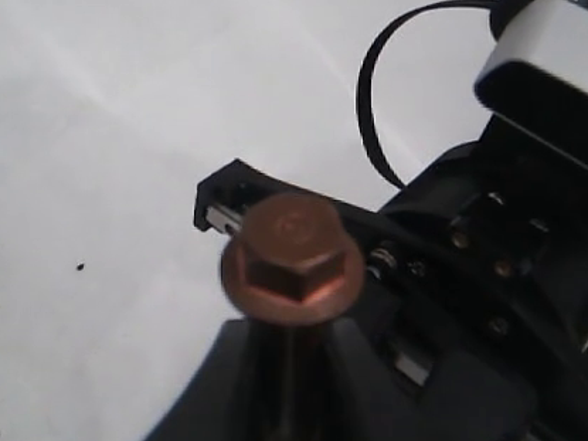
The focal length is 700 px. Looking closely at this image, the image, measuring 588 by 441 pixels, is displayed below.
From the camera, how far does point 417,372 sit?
18.8 cm

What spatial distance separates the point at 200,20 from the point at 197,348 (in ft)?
1.053

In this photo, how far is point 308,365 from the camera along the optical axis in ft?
0.341

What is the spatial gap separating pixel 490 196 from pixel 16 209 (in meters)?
0.234

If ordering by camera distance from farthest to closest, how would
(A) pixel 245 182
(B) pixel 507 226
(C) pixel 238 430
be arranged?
1. (A) pixel 245 182
2. (B) pixel 507 226
3. (C) pixel 238 430

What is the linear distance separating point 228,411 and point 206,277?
0.329m

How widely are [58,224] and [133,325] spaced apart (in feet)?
0.207

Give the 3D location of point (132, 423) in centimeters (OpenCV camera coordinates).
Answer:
(-7.3, 9.1, 32.1)

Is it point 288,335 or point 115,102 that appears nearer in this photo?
point 288,335

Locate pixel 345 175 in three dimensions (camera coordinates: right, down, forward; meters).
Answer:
(0.046, -0.041, 0.631)

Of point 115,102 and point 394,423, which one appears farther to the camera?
point 115,102

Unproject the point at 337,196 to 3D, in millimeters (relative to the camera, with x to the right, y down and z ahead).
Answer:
(38, -21, 598)

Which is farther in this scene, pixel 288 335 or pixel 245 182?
pixel 245 182

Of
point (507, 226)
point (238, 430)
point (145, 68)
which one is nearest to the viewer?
point (238, 430)

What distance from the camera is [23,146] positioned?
0.361 meters

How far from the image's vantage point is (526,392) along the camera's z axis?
0.175 metres

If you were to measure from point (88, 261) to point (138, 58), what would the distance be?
0.190m

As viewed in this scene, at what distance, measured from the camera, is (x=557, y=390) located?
17.8cm

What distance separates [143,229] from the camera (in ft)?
1.300

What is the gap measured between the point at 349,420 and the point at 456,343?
103 millimetres

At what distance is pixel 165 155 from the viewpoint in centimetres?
44.9

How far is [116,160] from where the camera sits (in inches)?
16.15

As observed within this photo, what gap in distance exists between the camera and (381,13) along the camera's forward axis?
0.697 m
